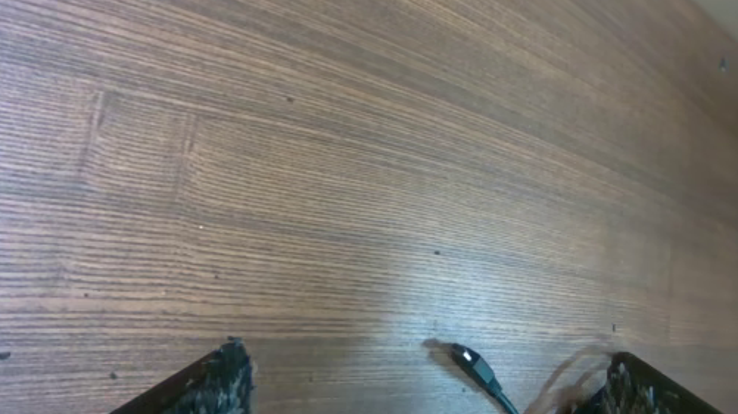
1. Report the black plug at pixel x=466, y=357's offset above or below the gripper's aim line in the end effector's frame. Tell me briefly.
Go 152 mm down.
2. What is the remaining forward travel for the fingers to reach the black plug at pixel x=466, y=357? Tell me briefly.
Around 161 mm forward.
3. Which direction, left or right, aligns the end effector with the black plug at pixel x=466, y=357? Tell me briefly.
It's right for the black plug at pixel x=466, y=357.
